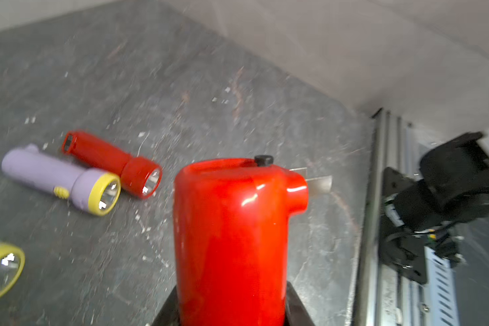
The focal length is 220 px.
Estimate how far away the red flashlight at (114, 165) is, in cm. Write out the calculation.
Actual span ≈ 13.0 cm
Edge pixels: (62, 143), (158, 184)
Span in the image = sqrt((158 - 62)^2 + (184 - 143)^2) = 104 px
Distance from the camera = focal length * actual span / span in the image = 220 * 13.0 / 104 = 27.5 cm
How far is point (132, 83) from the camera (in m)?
0.411
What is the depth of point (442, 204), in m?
0.291
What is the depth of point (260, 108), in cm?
46.4
